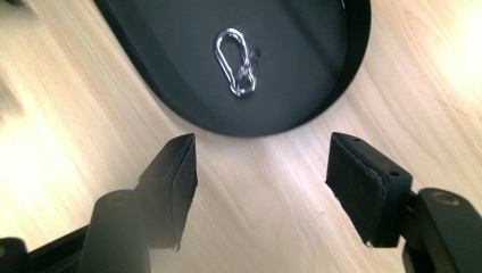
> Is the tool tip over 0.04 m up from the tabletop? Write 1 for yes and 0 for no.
1
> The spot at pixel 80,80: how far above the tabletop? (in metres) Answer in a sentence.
It's 0.000 m up.
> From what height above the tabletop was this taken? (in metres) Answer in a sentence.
It's 0.182 m up.
